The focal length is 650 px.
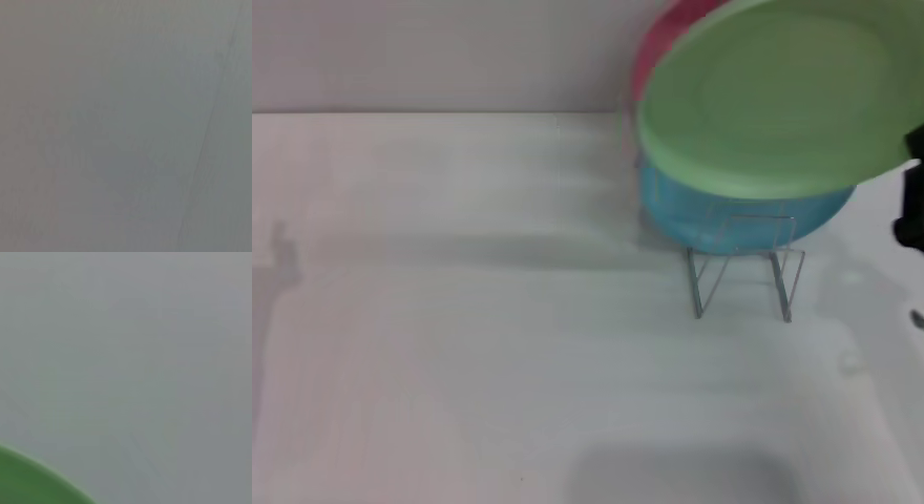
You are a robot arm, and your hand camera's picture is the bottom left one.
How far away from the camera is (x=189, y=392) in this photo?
1.090 feet

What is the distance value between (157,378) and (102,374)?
0.091ft

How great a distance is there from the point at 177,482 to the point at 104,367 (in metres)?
0.068

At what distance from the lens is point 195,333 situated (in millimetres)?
344

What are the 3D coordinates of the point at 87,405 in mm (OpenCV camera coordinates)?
(-19, 14, 323)

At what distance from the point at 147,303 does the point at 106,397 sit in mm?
57

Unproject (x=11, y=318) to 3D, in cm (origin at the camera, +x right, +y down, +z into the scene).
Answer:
(-5.9, -3.1, 33.4)

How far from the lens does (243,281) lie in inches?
14.12

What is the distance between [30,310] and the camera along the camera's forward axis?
33.6 cm

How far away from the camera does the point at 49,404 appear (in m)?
0.320

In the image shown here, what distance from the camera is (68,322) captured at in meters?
0.337

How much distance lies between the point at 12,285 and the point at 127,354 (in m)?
0.070

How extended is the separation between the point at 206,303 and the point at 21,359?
10.2cm

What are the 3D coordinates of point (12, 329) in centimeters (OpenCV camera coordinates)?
(-5.8, -2.5, 33.1)

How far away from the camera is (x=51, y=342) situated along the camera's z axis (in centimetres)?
33.2

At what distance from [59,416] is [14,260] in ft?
0.294

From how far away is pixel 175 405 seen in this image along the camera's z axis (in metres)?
0.329

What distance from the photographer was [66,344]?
1.090 feet
